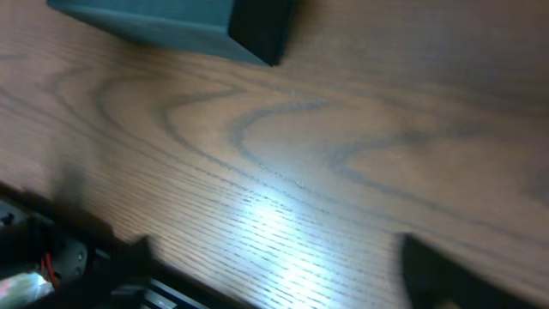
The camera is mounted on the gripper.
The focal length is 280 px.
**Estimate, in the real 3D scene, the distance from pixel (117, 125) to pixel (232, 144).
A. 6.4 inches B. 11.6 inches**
A.

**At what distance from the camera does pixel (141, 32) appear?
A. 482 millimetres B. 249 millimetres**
B.

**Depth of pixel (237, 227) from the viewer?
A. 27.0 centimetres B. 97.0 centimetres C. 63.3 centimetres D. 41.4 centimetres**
A.

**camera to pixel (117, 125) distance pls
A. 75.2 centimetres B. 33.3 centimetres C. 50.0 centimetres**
B.

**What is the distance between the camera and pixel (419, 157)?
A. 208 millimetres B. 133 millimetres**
A.

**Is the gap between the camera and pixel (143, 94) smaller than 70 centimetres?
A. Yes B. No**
A.

